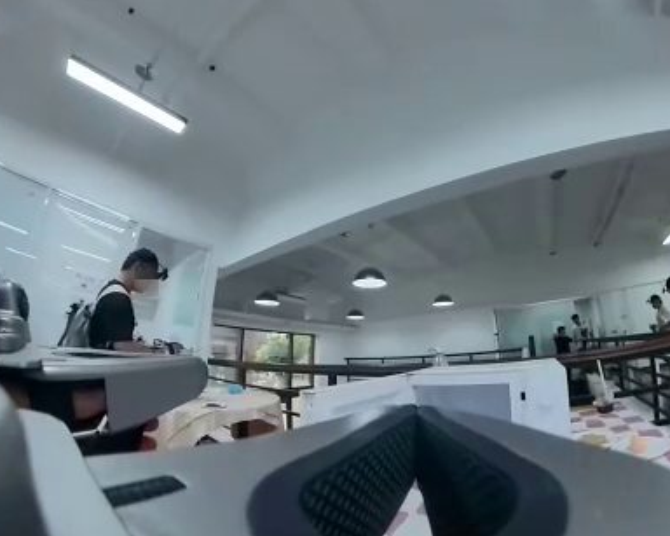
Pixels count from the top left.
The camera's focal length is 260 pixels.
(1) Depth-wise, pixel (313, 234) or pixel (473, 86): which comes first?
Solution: pixel (473, 86)
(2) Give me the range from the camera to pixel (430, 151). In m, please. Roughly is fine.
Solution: 1.6 m
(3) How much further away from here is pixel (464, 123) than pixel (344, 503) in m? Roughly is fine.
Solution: 1.4 m
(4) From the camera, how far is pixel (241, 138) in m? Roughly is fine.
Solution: 2.5 m
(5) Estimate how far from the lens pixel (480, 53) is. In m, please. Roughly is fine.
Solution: 1.3 m
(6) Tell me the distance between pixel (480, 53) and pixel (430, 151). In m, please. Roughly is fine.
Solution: 0.8 m
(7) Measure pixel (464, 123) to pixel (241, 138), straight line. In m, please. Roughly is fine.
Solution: 2.1 m
